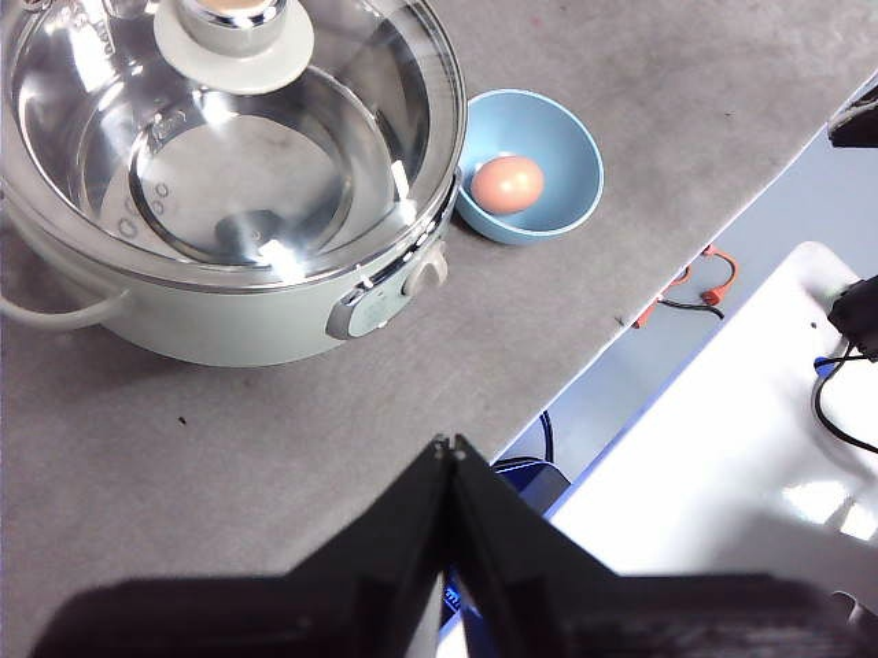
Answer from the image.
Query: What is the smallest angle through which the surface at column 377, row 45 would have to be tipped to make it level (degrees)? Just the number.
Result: 77
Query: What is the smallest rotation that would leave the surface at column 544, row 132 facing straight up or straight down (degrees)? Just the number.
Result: 63
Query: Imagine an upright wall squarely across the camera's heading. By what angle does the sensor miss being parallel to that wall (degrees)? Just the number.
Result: 67
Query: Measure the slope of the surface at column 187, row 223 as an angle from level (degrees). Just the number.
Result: 9
